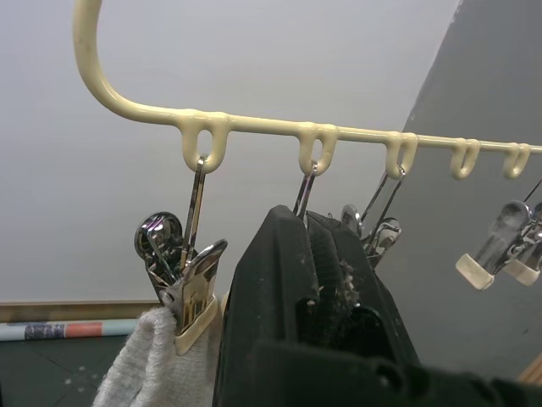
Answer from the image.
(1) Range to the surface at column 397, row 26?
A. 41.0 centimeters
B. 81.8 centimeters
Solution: B.
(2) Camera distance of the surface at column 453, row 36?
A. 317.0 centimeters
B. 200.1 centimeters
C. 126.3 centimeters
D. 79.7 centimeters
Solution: D.
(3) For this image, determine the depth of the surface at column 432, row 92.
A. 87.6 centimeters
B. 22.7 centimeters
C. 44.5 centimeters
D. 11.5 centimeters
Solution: A.
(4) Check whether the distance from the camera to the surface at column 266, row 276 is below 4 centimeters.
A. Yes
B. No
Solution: B.
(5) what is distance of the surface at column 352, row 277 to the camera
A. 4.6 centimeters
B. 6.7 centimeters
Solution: B.
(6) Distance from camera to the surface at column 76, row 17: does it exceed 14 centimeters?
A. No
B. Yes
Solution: A.
